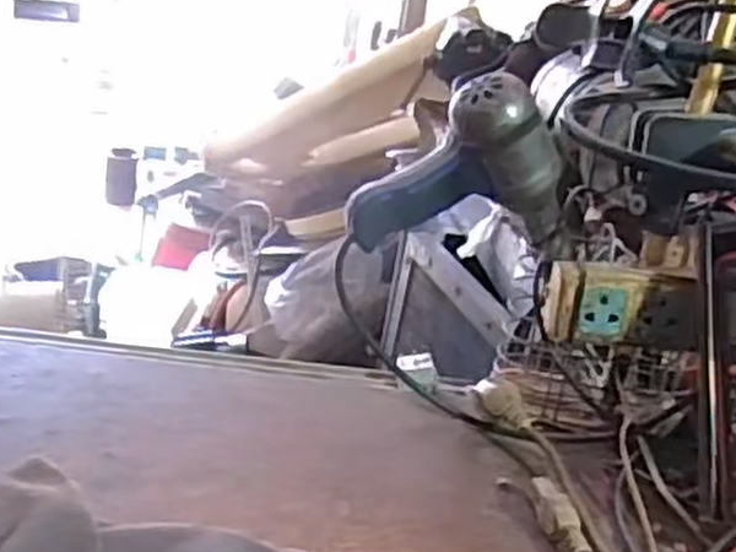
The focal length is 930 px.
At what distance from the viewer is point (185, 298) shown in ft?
7.427

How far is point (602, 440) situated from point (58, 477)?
0.410 meters

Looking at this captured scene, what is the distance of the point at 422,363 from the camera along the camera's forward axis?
76.3 centimetres

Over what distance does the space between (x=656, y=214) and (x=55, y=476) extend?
456 mm

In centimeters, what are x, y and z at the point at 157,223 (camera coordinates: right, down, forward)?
(-59.2, -14.7, 259.2)

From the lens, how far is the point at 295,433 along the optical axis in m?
0.650

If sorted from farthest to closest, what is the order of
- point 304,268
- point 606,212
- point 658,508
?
point 304,268
point 606,212
point 658,508

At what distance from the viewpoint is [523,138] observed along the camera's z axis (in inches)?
25.72

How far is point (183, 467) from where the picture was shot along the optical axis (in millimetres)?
596

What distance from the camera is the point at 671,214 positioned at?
2.269 ft

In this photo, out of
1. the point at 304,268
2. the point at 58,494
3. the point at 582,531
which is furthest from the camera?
the point at 304,268

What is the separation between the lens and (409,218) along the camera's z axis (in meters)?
0.673

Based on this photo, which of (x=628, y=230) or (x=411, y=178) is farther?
(x=628, y=230)

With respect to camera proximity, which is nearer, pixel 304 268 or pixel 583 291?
pixel 583 291

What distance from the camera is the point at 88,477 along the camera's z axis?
56.5 centimetres

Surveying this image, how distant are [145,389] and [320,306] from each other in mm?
1341

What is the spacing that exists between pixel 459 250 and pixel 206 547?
78.7cm

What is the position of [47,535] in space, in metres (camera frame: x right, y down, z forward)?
(-0.159, 0.129, 0.455)

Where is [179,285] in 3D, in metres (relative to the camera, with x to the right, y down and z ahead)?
(-0.472, 0.023, 2.310)

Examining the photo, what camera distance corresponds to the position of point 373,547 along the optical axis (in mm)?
561

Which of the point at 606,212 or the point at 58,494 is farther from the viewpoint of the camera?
the point at 606,212

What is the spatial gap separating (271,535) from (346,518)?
0.053 metres

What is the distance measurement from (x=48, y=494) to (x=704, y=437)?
16.26 inches
